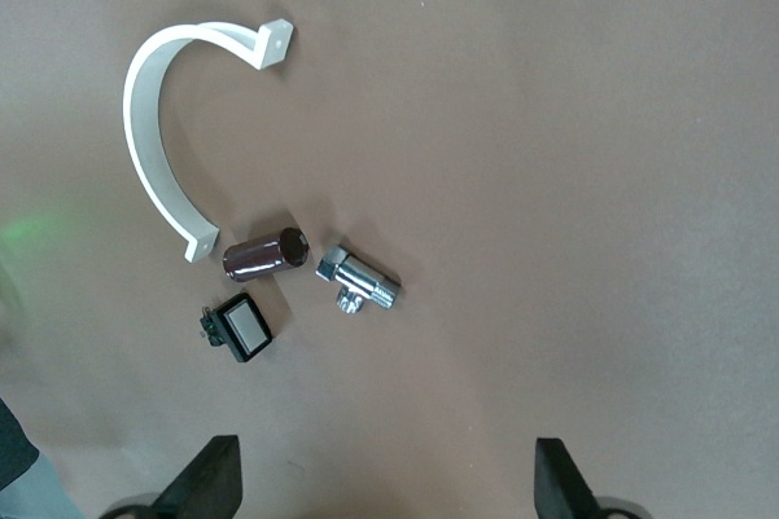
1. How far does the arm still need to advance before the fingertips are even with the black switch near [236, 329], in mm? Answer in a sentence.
The fingertips would come level with the black switch near [236, 329] after a forward move of 244 millimetres.
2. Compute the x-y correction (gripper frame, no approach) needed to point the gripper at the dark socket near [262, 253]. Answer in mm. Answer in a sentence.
To line the gripper up with the dark socket near [262, 253] in its own frame, it should move 102 millimetres left and 61 millimetres up.
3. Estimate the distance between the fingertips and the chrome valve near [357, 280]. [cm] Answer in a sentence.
Distance from the claw tips to the chrome valve near [357, 280] is estimated at 19.6 centimetres.
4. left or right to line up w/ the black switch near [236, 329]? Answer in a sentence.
Compared with the jaws, the black switch near [236, 329] is off to the left.
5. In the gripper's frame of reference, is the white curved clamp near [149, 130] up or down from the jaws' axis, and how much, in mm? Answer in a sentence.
The up/down offset of the white curved clamp near [149, 130] from the tool axis, in the tool frame, is 152 millimetres up.
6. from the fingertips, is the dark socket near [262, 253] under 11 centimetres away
nope
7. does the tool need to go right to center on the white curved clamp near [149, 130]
nope
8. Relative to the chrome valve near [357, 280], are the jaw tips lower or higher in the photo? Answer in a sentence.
In the photo, the jaw tips appear lower than the chrome valve near [357, 280].
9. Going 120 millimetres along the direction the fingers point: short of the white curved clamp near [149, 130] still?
yep
